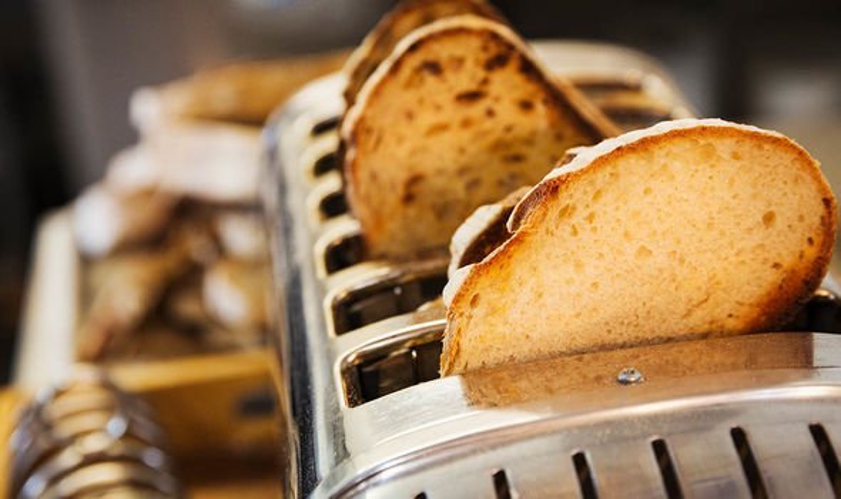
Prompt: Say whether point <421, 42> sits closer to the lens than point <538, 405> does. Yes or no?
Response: No

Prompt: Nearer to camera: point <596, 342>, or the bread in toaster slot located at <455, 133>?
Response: point <596, 342>

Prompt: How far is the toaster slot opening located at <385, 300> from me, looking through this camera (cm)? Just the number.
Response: 70.8

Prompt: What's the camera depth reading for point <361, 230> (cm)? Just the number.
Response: 74.0

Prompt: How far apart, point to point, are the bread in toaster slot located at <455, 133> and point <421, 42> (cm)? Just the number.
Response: 4.5

